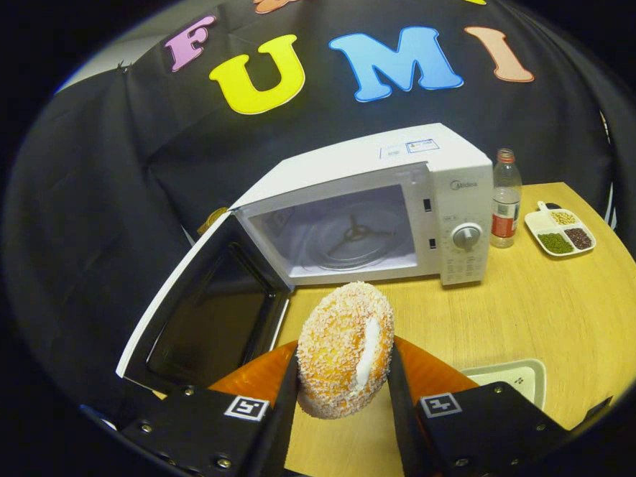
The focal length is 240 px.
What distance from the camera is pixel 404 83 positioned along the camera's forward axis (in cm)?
46.4

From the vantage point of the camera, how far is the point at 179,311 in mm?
232

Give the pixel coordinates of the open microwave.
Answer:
(383, 198)

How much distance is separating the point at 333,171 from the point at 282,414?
0.321 meters

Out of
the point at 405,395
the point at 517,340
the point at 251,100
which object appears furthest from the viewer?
the point at 251,100

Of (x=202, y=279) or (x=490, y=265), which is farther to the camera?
(x=490, y=265)

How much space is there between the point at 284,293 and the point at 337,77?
65.2 centimetres

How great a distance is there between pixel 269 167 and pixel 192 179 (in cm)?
32.4

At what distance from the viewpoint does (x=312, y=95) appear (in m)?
0.548

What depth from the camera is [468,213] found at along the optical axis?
0.242 m

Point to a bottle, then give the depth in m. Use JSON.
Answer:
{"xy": [505, 198], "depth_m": 0.286}

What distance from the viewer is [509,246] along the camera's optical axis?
339 millimetres

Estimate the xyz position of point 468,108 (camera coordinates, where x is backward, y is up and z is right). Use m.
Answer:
(-0.442, 0.428, 0.408)

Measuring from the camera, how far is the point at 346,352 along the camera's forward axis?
0.109 metres

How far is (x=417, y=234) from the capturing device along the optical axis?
32.0 cm

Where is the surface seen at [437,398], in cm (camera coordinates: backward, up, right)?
(-5.7, -6.8, 4.2)

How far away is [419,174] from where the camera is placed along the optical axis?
0.836 ft

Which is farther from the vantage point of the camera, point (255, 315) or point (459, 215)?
point (255, 315)

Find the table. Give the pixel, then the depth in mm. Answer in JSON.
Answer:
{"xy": [526, 307], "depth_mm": 234}

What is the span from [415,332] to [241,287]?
0.291 metres
